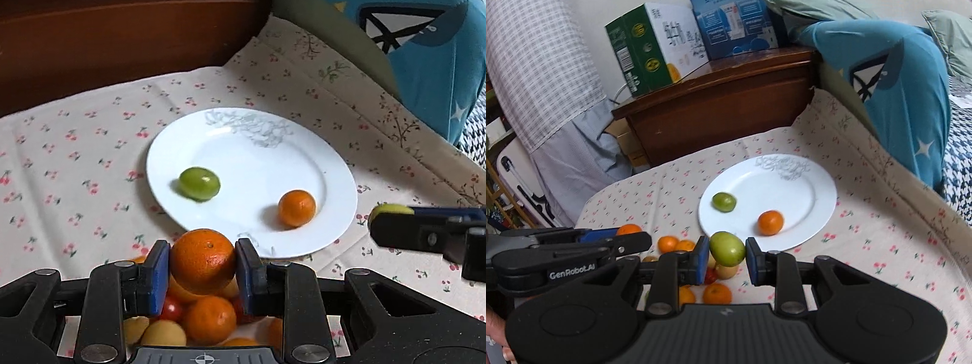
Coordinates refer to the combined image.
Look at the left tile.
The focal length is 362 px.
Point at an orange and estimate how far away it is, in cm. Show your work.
Pixel: (202, 260)
Edges: (202, 229), (202, 296)
Size in pixels = 296 - 229 = 67 px
Real size ≈ 2.7 cm
Distance = focal length * real size / size in pixels = 362 * 2.7 / 67 = 14.6 cm
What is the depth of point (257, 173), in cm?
35.2
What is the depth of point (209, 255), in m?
0.138
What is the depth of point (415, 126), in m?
0.341
